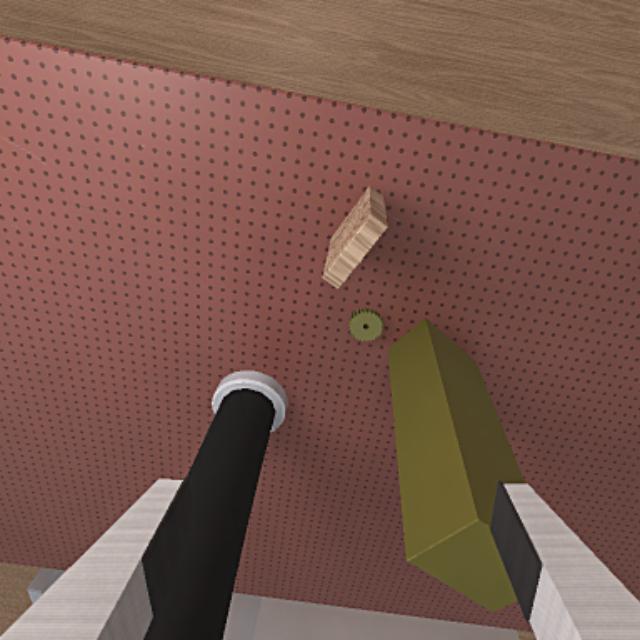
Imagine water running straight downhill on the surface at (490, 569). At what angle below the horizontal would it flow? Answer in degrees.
0
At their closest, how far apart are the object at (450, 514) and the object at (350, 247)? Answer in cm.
11.9
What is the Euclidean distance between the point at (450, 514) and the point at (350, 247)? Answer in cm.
19.5
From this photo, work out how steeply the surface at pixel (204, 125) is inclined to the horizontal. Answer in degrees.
0
